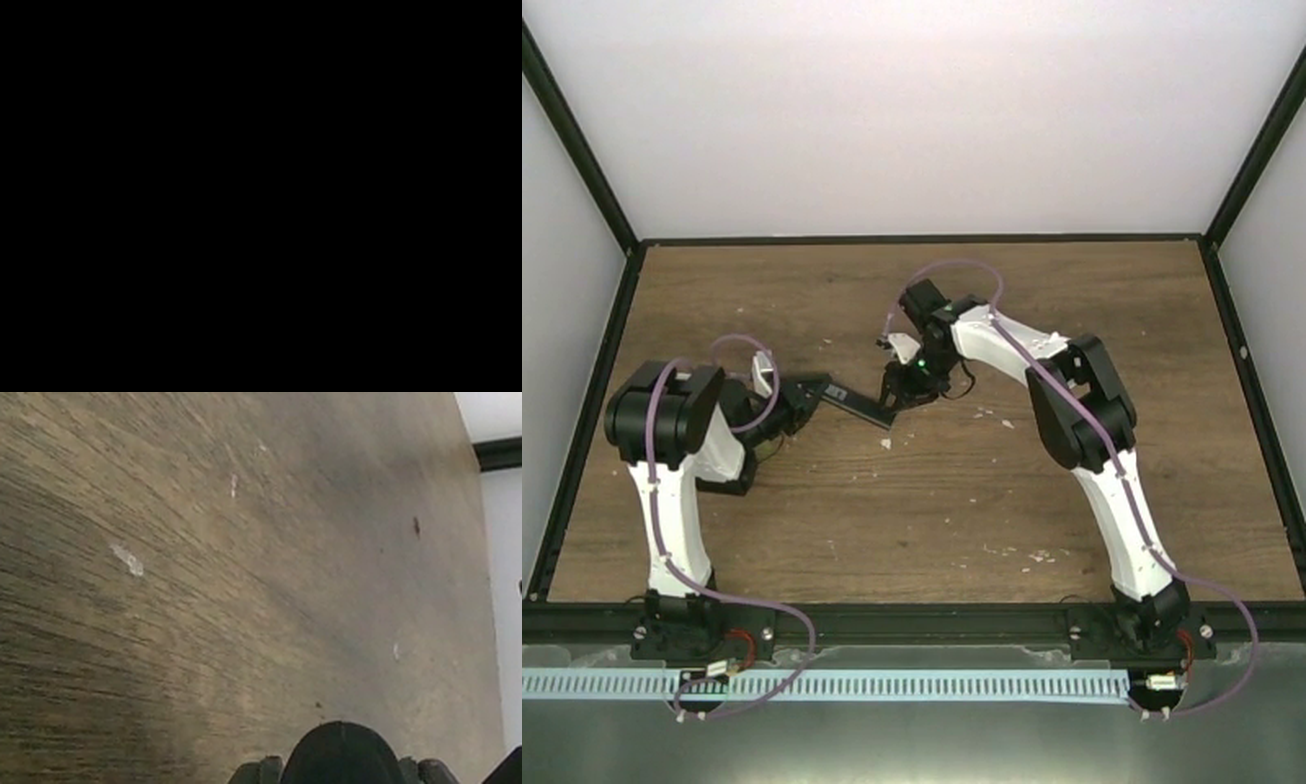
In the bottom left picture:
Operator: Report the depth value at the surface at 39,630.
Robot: 103 mm
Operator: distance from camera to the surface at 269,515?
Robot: 187 mm
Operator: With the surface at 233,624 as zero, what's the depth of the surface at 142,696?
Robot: -36 mm
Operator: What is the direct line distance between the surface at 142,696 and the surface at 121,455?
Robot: 40 mm
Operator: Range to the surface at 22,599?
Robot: 100 mm
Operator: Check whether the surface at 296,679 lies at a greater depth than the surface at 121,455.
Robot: yes
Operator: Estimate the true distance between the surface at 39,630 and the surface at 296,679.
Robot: 101 mm
